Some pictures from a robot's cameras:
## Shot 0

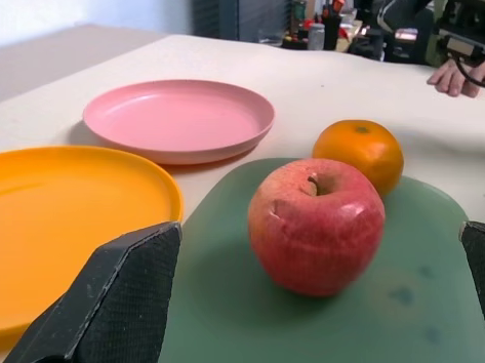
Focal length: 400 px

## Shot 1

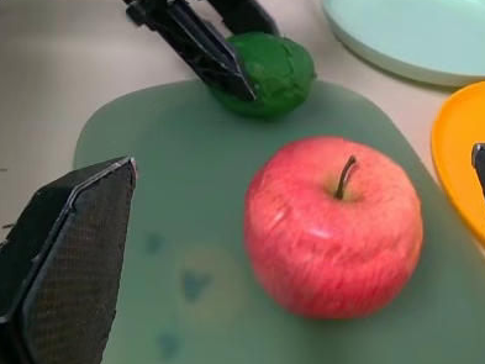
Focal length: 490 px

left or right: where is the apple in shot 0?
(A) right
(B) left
A

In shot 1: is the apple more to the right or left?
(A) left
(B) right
B

